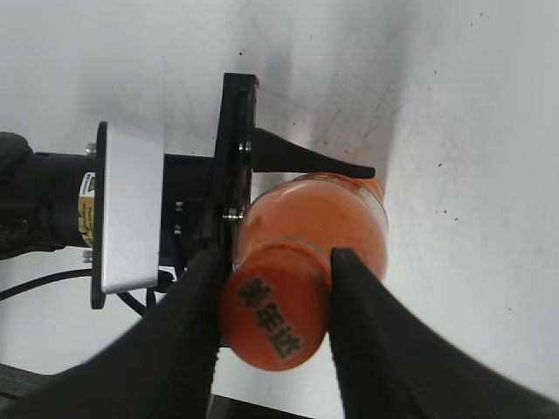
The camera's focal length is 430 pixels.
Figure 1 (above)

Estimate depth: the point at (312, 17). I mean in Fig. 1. Its depth is about 0.322 m.
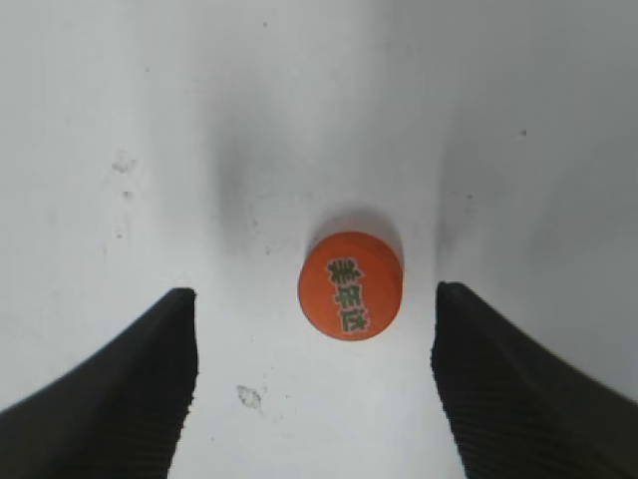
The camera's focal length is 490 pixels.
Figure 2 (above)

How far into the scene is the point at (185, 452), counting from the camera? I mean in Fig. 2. About 0.168 m from the camera.
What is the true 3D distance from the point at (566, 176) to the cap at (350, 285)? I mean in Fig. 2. Best guess: 0.060 m.
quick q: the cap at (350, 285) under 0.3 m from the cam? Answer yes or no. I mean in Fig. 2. yes
